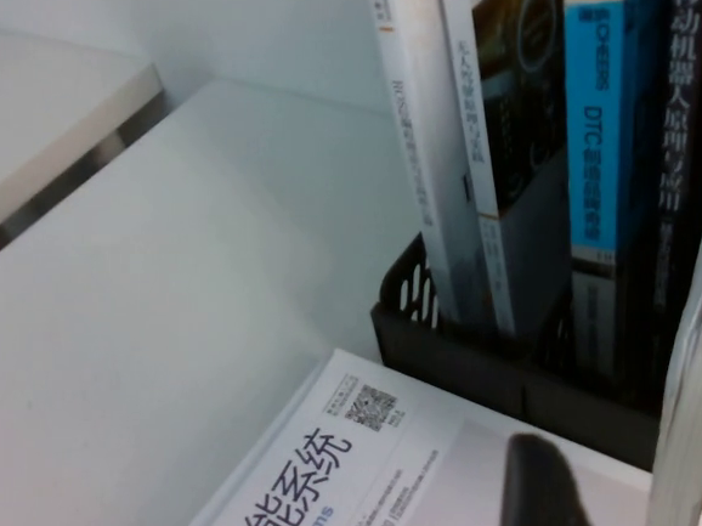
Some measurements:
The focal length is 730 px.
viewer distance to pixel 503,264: 0.38m
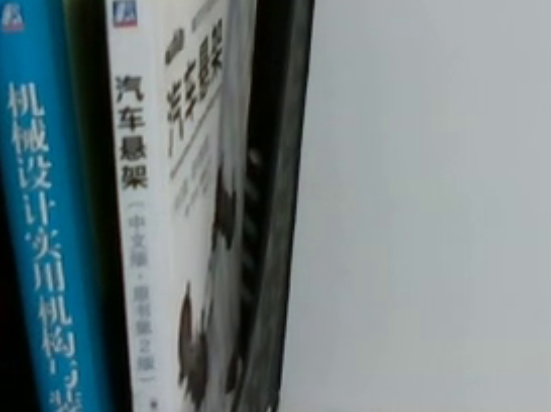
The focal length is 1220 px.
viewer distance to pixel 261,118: 0.50m
